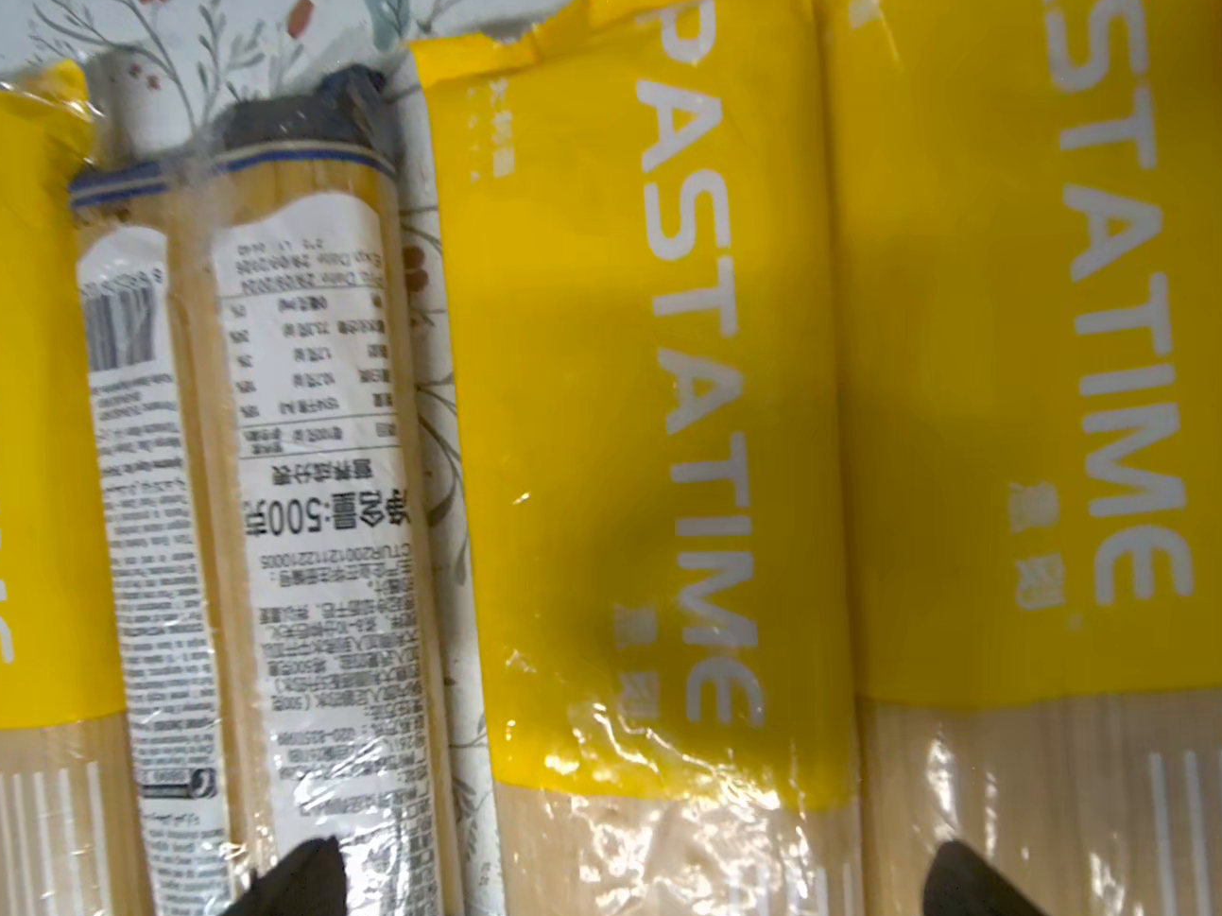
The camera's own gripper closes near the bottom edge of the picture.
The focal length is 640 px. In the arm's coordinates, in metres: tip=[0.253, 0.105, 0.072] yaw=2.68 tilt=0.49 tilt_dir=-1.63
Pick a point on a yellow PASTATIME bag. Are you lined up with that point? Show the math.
Yellow PASTATIME bag: pixel (626, 136)
Spot straight below the gripper: (666, 765)
Error right in the picture ≈ -0.007 m
Error up in the picture ≈ 0.119 m
Picture right, in the arm's axes = (cos(yaw), sin(yaw)) = (cos(2.68), sin(2.68)) = (-0.895, 0.445)
Picture up, in the arm's axes = (-sin(yaw), cos(yaw)) = (-0.445, -0.895)
Move = error right × picture right + error up × picture up = -0.007 × (-0.895, 0.445) + 0.119 × (-0.445, -0.895) = (-0.047, -0.110) m
New position = tip + move = (0.253, 0.105) + (-0.047, -0.110) = (0.206, -0.005) m
Distance to move = √((-0.047)² + (-0.110)²) = 0.120 m
Lined up (within 0.02 m)? 0.120 ≥ 0.02, so no
